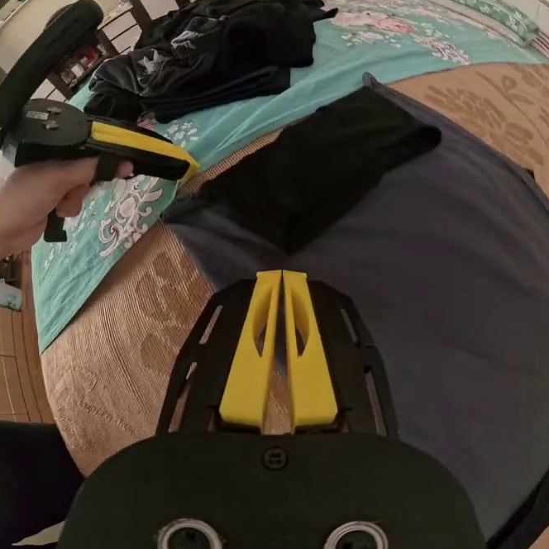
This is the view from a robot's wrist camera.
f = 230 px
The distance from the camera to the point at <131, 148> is 144 mm.
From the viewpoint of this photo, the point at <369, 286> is 175 mm away.
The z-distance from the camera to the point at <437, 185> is 187 mm.
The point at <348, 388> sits 64 mm from the camera.
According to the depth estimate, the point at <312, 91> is 255 mm from the camera.
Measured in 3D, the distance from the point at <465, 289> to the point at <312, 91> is 299 mm.
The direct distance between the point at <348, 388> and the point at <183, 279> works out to 187 mm.
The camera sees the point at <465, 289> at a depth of 156 mm.
